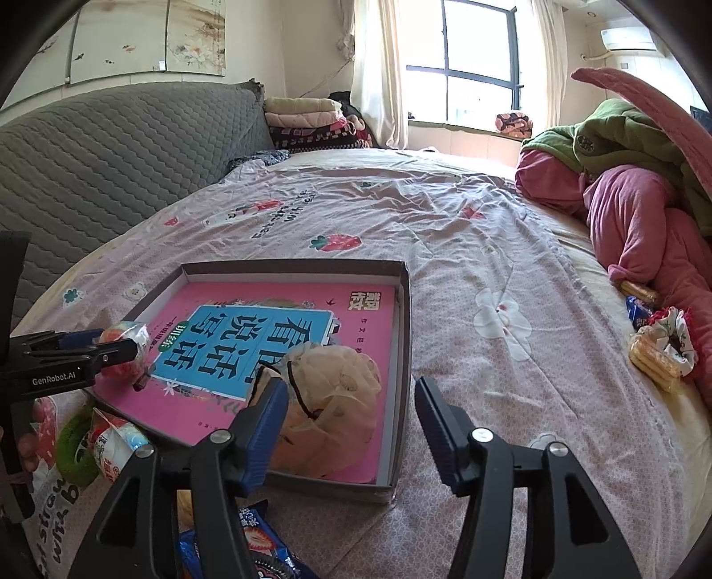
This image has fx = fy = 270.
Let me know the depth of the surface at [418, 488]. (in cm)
13.2 cm
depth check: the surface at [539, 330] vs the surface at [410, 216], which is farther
the surface at [410, 216]
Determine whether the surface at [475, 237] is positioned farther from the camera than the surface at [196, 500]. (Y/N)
Y
